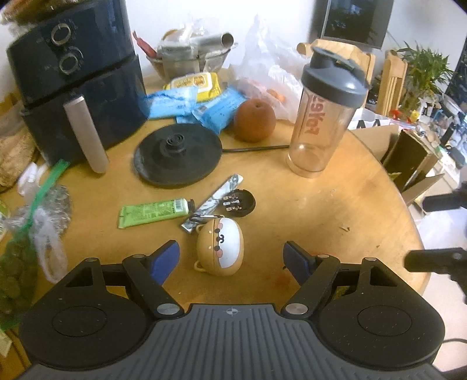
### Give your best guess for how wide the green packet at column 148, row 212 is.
1.0in

